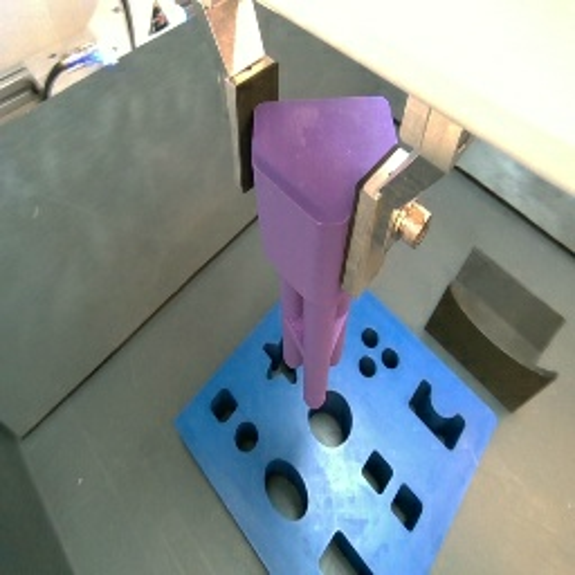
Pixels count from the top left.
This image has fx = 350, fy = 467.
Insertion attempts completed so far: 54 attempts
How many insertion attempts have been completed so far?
So far, 54 attempts have been completed.
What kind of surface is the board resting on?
It is resting on a flat grey surface with grey walls around it.
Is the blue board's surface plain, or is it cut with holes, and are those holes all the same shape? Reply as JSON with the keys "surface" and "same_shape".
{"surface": "cut with holes", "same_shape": false}
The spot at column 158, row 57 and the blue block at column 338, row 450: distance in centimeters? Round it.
36 cm.
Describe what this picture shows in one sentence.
A robot gripper holds a purple piece with rod-like prongs above a blue board with variously shaped holes, while a dark curved piece lies nearby on a grey surface.
